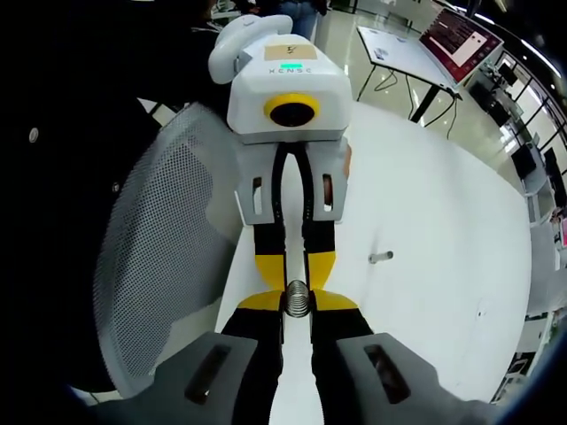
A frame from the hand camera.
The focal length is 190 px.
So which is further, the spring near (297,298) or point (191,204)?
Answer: point (191,204)
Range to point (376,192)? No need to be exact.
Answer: 32 cm
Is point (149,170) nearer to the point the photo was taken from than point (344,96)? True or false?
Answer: false
